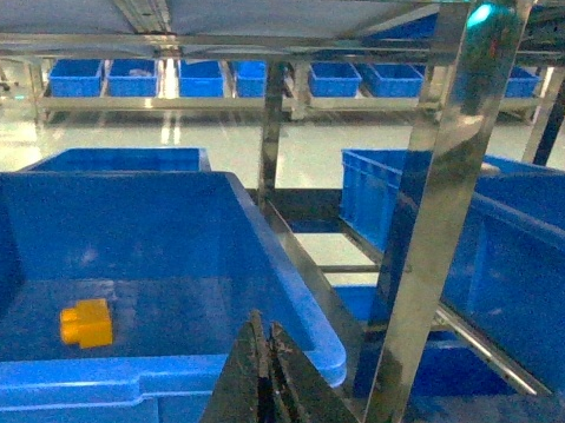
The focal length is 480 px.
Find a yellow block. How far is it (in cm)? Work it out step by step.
Location: (87, 323)
Endpoints: (61, 326), (111, 322)
Size in pixels = √((111 - 61)² + (326 - 322)²) = 50 px
True size ≈ 6.0 cm
Depth = focal length × true size / size in pixels = 480 × 6.0 / 50 = 57.6 cm
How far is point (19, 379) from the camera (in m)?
0.238
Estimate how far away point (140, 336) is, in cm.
59.3
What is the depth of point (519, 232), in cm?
54.4
